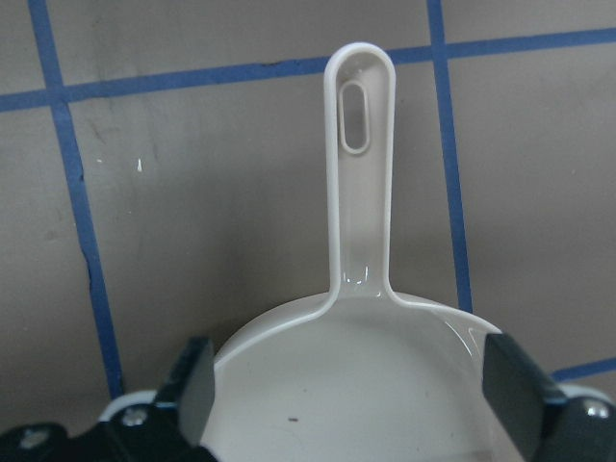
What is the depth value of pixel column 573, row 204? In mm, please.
316mm
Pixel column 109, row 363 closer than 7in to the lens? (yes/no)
no
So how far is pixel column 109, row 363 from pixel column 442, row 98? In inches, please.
10.8in
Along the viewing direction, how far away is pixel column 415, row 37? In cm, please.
28.9cm
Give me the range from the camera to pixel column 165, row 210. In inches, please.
11.1in
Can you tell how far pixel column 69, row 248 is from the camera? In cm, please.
27.6cm
